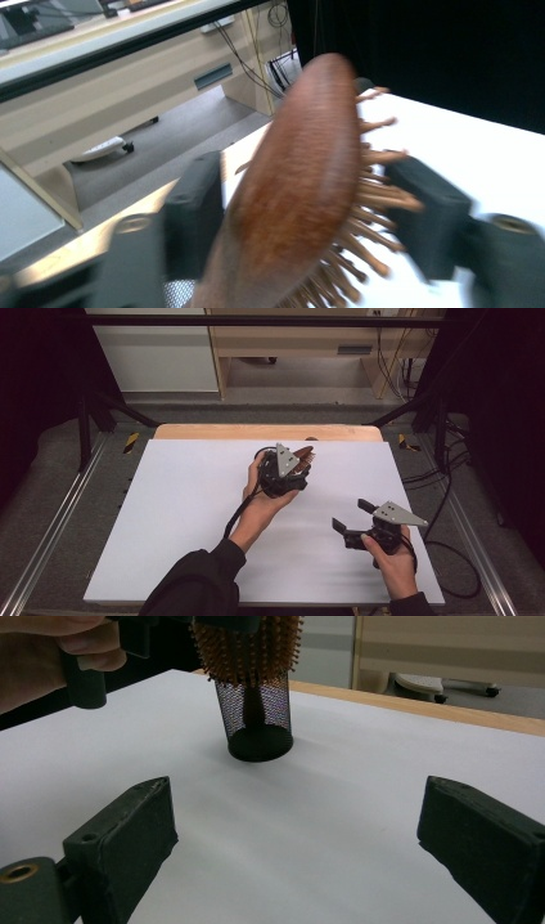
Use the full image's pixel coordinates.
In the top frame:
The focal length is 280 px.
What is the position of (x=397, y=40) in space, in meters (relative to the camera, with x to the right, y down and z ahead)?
(0.551, -0.504, 1.227)

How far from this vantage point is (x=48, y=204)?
46.11 inches

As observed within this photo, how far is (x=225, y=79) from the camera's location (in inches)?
57.66

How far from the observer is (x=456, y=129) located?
355 millimetres

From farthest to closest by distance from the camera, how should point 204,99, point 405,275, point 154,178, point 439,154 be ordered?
1. point 204,99
2. point 154,178
3. point 439,154
4. point 405,275

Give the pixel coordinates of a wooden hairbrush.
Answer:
(303, 186)

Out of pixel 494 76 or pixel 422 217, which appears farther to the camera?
pixel 494 76

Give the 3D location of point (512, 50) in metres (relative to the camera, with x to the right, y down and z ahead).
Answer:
(0.795, -0.344, 0.921)

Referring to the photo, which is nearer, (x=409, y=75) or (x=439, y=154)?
(x=439, y=154)

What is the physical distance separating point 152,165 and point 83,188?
1.297ft

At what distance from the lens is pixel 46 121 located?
1.07 metres

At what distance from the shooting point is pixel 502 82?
988 mm

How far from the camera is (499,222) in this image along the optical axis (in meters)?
0.07

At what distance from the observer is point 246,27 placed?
1398mm

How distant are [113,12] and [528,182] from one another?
154.5 centimetres

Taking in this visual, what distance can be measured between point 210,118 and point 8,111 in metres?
1.03

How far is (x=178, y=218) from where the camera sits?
74 mm

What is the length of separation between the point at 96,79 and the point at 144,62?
0.20m
